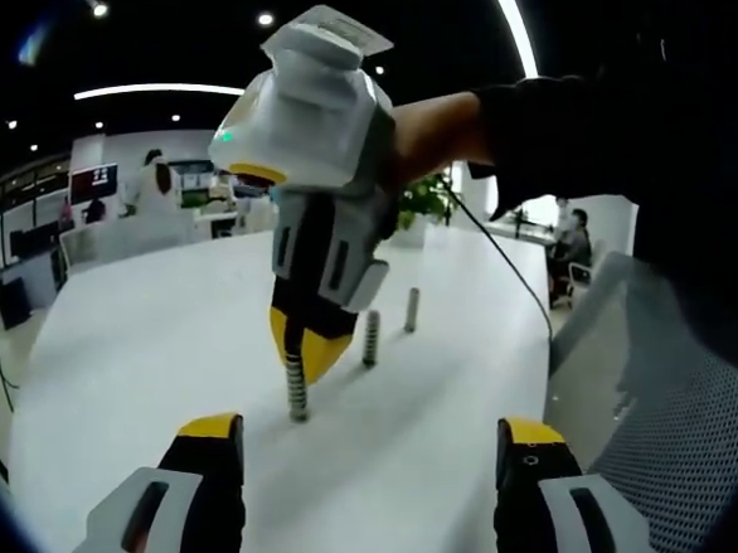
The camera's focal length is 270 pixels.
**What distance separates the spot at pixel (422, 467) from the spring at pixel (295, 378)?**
10.9cm

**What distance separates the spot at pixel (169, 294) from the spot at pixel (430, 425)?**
51.0cm

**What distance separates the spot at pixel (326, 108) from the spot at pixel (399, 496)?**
20.9cm

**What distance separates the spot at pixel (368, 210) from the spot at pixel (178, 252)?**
97.5cm

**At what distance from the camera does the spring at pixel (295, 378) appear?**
17.1cm

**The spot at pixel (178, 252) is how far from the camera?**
80.2cm

